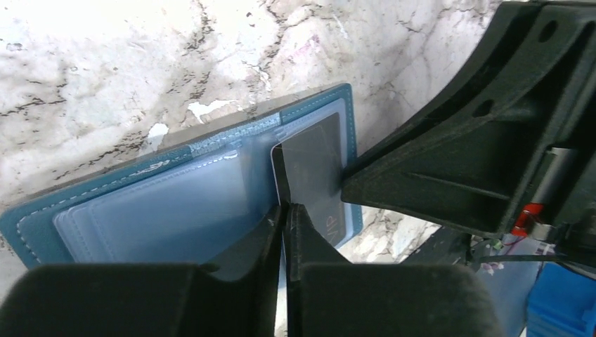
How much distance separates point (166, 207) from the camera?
0.120m

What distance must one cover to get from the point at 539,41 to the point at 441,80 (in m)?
0.132

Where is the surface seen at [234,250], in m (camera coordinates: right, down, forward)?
(-0.019, 0.022, 0.087)

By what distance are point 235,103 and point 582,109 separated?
0.138 m

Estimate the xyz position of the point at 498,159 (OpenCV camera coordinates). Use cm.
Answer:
(9.3, -0.6, 14.2)

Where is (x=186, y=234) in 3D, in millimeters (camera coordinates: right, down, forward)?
(-48, 26, 128)

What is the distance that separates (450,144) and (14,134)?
0.543 ft

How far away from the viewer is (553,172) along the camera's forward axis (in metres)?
0.130

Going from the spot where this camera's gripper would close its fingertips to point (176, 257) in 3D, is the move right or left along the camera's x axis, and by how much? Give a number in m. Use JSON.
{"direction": "left", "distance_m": 0.045}

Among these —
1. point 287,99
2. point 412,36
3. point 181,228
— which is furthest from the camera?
point 412,36

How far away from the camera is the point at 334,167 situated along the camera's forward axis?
175 millimetres

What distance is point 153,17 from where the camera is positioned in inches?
4.23

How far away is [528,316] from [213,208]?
0.894m

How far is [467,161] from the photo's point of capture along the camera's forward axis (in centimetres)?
14.5

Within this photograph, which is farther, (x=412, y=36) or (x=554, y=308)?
(x=554, y=308)

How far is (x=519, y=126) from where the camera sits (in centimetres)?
13.2

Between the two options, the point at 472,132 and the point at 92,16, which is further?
the point at 472,132

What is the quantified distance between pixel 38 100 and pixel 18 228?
0.133ft

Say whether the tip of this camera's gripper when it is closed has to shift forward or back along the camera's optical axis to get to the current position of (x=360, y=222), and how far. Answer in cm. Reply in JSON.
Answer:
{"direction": "forward", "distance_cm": 5.8}

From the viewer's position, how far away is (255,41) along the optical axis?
13.4 cm

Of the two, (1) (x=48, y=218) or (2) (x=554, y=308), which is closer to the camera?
(1) (x=48, y=218)

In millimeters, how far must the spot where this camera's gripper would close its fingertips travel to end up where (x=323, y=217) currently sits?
34

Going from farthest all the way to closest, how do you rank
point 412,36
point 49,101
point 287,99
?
point 412,36 → point 287,99 → point 49,101

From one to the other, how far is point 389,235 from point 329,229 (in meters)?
0.087

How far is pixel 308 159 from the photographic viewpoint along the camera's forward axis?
16.0 centimetres

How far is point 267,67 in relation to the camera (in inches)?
5.53

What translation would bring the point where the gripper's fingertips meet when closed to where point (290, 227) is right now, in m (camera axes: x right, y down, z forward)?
(0.003, 0.002, -0.038)
